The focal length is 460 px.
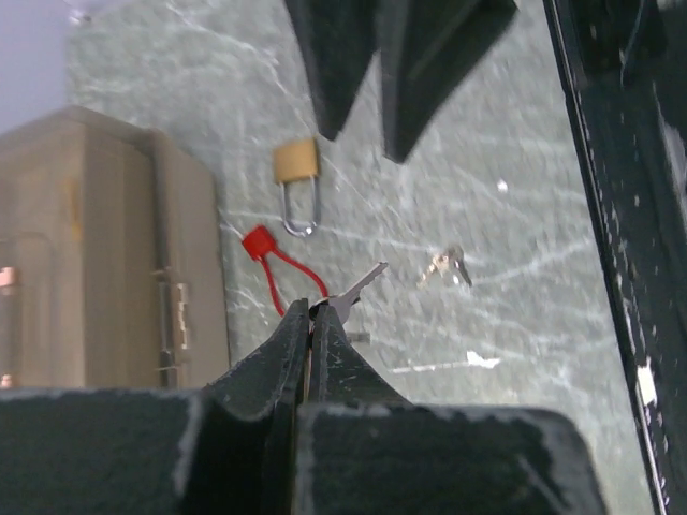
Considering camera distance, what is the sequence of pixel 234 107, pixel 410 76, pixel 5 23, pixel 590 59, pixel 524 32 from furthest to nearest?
pixel 5 23
pixel 234 107
pixel 524 32
pixel 590 59
pixel 410 76

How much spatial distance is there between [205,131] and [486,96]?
1.200ft

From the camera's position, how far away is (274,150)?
579mm

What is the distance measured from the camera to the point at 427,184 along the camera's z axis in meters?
0.504

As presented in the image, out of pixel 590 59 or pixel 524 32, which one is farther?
pixel 524 32

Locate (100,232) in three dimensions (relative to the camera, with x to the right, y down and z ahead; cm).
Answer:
(-23.0, -2.4, 43.2)

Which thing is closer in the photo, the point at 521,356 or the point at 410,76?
the point at 410,76

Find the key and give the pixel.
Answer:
(359, 285)

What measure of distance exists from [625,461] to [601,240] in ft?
0.648

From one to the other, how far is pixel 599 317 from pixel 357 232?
0.837 feet

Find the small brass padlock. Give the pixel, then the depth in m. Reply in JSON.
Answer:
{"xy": [296, 163], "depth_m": 0.553}

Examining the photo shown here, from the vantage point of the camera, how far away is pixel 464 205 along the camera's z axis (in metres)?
0.487

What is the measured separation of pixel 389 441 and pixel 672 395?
0.472m

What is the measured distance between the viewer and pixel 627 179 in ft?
1.417

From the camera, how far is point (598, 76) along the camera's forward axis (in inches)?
17.78

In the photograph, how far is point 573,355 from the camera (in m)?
0.431

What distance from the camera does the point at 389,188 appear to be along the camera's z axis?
0.520 metres

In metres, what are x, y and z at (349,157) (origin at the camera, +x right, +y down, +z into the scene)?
(0.007, -0.117, 0.543)

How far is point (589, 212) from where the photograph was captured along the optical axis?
0.442 metres
